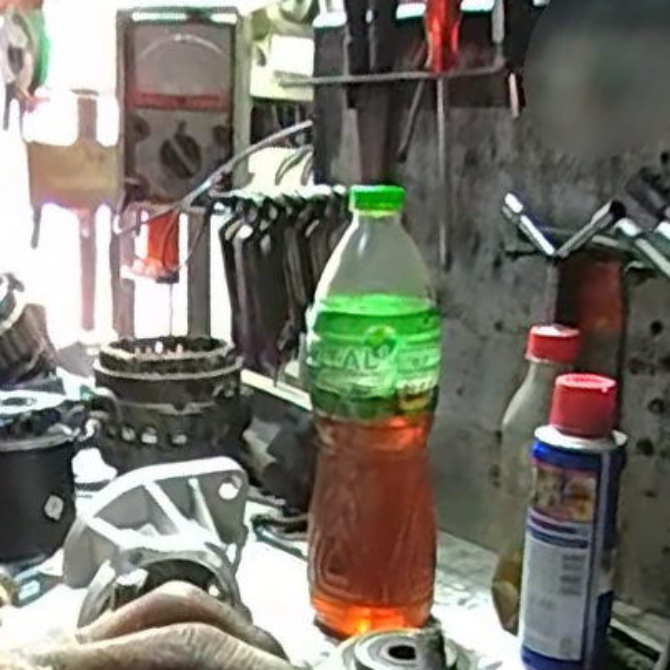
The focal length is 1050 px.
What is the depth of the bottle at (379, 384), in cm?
64.0
